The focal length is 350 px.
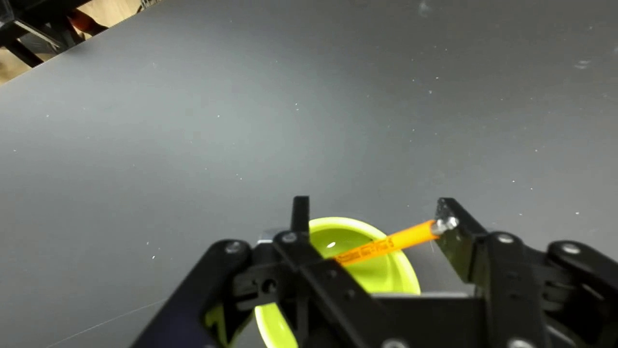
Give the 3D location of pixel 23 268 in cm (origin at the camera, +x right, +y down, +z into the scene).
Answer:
(-25.3, 8.2, 31.3)

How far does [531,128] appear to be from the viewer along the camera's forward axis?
0.275m

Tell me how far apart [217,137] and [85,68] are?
145 millimetres

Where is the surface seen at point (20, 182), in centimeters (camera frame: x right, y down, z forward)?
(-26.5, 0.7, 32.3)

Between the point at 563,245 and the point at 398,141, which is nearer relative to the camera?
the point at 563,245

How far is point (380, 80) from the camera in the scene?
29.3 centimetres

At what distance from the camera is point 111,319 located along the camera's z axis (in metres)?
0.299

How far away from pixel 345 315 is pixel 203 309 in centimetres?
3.6

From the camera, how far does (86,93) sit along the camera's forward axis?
0.324 meters

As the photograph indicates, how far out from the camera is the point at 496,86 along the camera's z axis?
28.2 centimetres

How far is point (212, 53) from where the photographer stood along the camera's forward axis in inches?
12.34

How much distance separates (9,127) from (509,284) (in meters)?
0.414

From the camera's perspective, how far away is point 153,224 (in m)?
0.303

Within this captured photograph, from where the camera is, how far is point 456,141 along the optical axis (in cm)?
28.1

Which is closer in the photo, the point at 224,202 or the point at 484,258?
the point at 484,258

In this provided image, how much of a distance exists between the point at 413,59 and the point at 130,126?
252 millimetres

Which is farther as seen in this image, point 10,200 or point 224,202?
point 10,200
